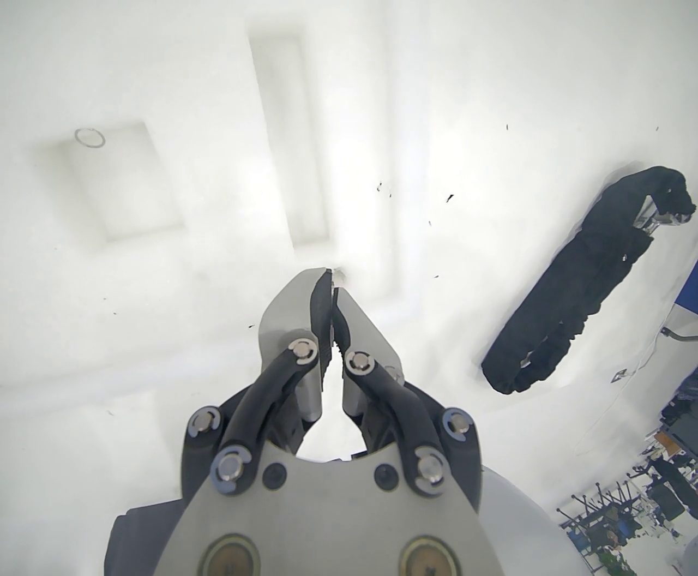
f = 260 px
How far from the camera would you say the spot at <564, 405> is? Report lengths in millimeters. Number only.

1892

Let me know whether the small key at <341, 277> is farther from the camera than 90 millimetres.

Yes

The spot at <439, 416> — depth? Report lengths in millimeters. Number only.

75

the depth at the spot at <63, 471>? Report lengths in millimeters. Number only.

215

Tell me how far it is between the small key at <341, 277> and the spot at <439, 416>. Report lengths in millimeters. Number only.

126

What is the direct line distance between the spot at <223, 106> and the spot at <589, 220>? Report lengths in millimeters. Number only.

293

Give me the range from the camera to the spot at <223, 106>. Report lengths in millimeters. Number only.

124

For the spot at <589, 220> and the spot at <276, 152>, whose distance to the camera is larger?

spot at <589, 220>

